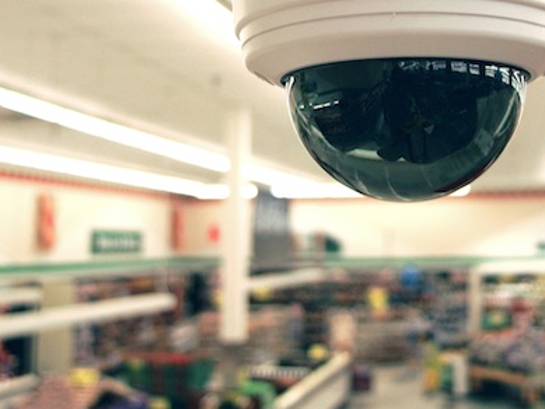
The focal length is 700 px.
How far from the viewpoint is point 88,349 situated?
1353 cm

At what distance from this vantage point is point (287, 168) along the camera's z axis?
1373 cm

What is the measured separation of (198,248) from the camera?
58.9 ft

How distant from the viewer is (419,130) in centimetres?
62

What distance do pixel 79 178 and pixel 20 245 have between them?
6.34 ft

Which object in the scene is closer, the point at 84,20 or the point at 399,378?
the point at 84,20

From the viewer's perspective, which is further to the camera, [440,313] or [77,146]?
[440,313]

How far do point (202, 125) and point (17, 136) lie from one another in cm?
292

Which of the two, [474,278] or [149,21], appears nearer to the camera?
[149,21]

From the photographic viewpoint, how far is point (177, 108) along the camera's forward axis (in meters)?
8.57

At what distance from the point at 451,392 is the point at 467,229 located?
5.57 metres

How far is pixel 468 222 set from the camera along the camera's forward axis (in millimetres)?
16013

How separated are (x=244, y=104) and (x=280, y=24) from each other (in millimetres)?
7538

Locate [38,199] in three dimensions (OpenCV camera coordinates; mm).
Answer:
(-3918, -99, 12957)

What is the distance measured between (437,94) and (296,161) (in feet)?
36.5

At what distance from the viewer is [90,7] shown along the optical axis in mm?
5166

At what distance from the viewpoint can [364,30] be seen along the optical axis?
538mm

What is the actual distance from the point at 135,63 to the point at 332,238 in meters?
10.5

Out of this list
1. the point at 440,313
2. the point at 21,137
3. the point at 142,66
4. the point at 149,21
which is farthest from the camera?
the point at 440,313

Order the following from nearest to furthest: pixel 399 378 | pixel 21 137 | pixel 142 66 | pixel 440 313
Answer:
pixel 142 66 < pixel 21 137 < pixel 399 378 < pixel 440 313

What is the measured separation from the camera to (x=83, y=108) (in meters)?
8.70

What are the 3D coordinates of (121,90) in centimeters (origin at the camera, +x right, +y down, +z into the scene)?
(-155, -121, 774)

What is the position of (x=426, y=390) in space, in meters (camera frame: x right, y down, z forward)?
(2.63, 3.17, 11.69)
